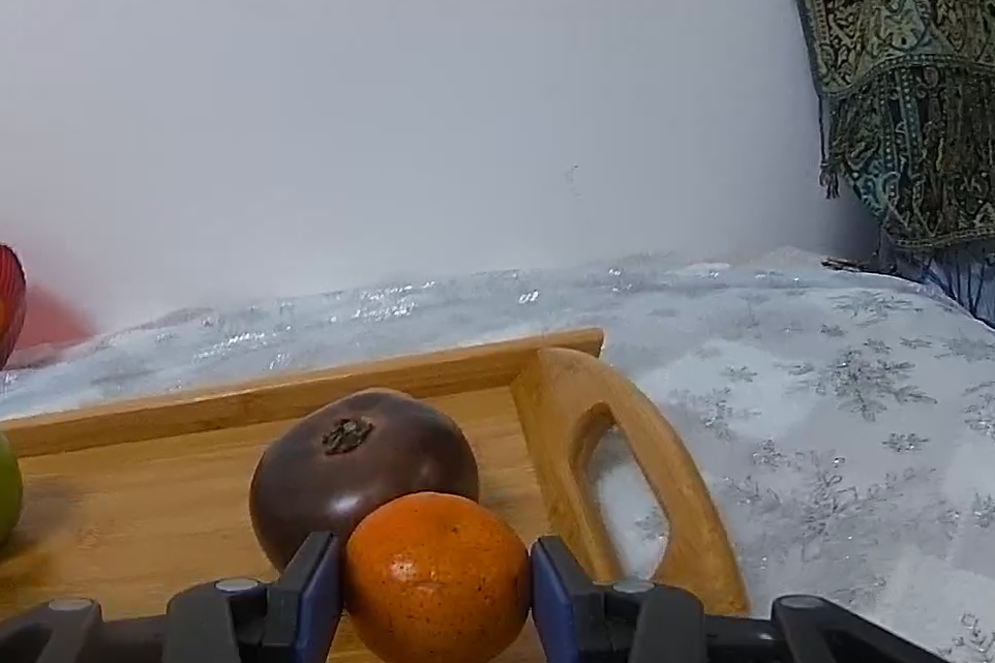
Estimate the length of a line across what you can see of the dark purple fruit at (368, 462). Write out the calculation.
True size ≈ 6.4 cm
Opposite edges: (249, 506), (460, 429)
Apparent size = √((460 - 249)² + (506 - 429)²) = 225 px
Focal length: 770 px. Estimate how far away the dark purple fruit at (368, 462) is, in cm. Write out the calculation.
Depth = focal length × true size / apparent size = 770 × 6.4 / 225 = 21.9 cm
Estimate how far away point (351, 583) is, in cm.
13.1
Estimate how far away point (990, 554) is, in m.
0.189
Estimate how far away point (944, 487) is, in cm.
22.5
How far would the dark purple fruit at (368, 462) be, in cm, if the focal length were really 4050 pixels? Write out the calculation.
Depth = focal length × true size / apparent size = 4050 × 6.4 / 225 = 115.2 cm
